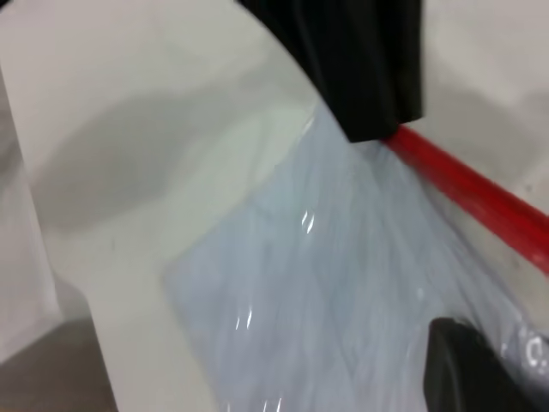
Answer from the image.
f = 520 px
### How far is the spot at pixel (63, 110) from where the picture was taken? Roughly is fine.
It's 21 in away.

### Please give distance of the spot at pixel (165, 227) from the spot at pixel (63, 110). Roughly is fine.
About 8 in, straight-line.

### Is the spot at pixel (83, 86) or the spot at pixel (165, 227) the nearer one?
I'd say the spot at pixel (165, 227).

